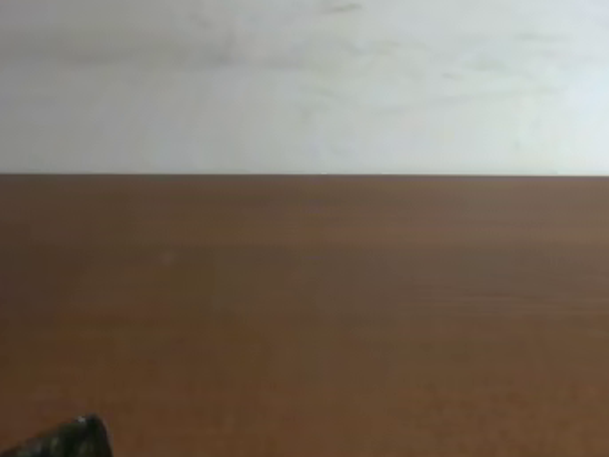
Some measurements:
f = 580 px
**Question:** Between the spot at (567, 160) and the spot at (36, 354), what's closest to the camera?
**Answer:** The spot at (36, 354)

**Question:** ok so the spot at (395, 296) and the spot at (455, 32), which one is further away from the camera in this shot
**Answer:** The spot at (455, 32)

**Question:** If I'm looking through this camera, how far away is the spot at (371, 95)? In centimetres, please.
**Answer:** 58.6 centimeters

